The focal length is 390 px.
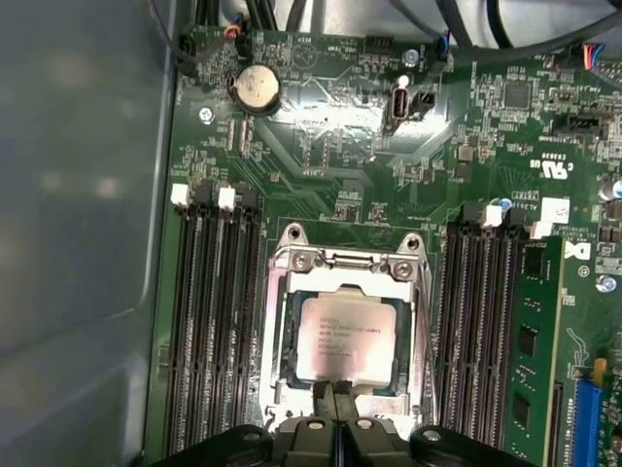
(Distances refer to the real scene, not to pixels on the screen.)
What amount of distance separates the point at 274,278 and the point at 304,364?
0.041 m

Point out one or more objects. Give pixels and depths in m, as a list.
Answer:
- green motherboard (321, 147): 0.184 m
- green memory module (535, 340): 0.159 m
- cpu (345, 340): 0.174 m

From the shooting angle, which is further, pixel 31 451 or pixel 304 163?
pixel 304 163

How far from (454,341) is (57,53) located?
18.6 cm

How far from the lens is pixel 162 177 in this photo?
18.2 cm

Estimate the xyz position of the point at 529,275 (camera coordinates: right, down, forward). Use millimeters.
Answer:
(96, 16, 167)

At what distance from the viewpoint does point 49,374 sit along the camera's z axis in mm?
116

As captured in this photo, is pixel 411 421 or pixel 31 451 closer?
pixel 31 451

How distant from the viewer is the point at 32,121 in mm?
100

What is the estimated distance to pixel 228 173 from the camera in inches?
7.24

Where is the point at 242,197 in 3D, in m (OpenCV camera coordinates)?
(-0.029, -0.018, 0.166)

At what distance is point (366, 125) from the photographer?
183 mm

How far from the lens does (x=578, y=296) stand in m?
0.181

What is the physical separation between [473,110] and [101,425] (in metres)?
0.214

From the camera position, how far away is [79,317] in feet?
0.420

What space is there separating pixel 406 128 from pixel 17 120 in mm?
150

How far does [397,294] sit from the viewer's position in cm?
17.6
